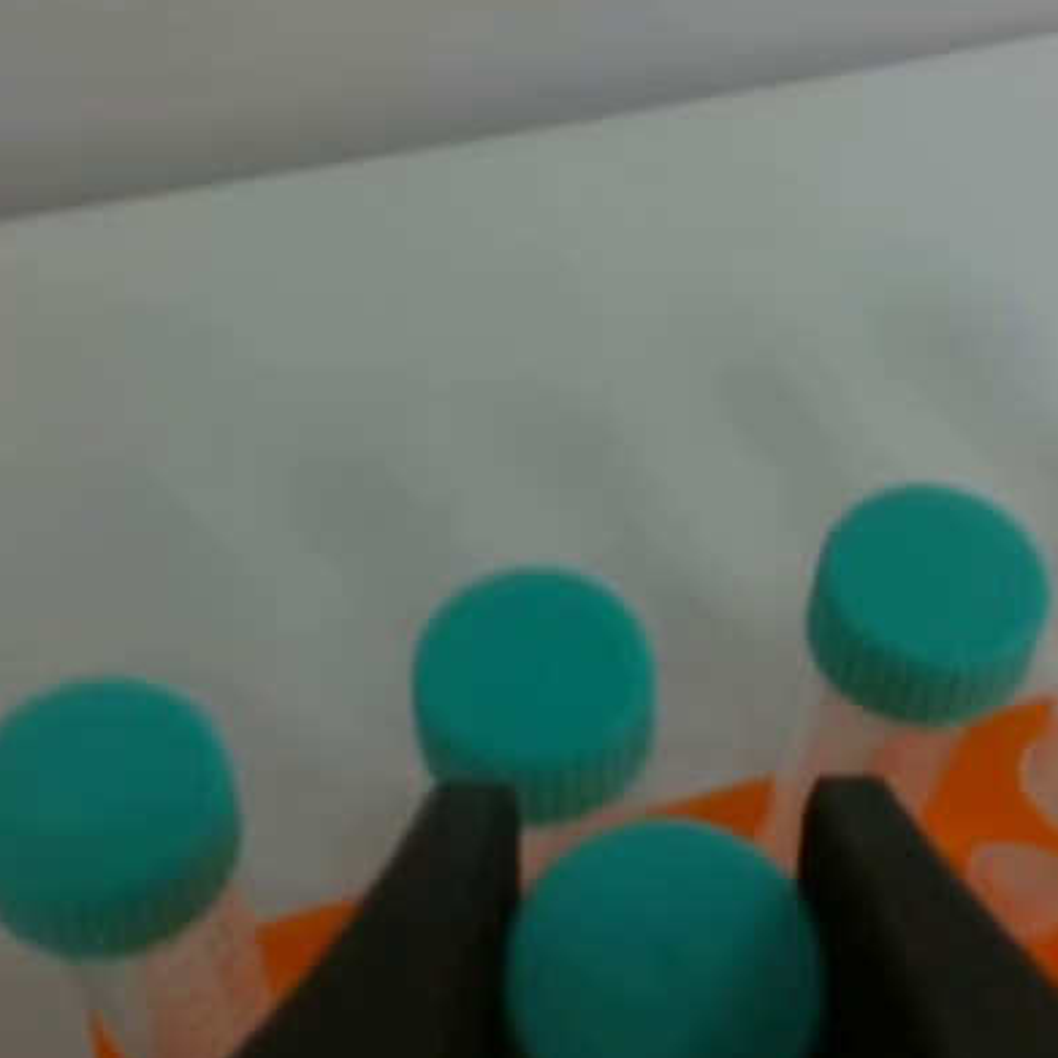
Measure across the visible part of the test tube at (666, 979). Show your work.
Actual size ≈ 2.0 cm
Opposite edges: (505, 979), (823, 979)
Size in pixels = 823 − 505 = 318 px
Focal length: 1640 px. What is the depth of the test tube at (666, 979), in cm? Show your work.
Distance from the camera = focal length × actual size ÷ size in pixels = 1640 × 2.0 ÷ 318 = 10.3 cm
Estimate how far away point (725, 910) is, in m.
0.106
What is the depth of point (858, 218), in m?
0.355
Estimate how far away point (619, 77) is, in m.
0.375
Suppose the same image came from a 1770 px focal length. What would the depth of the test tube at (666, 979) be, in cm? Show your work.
Distance from the camera = focal length × actual size ÷ size in pixels = 1770 × 2.0 ÷ 318 = 11.1 cm
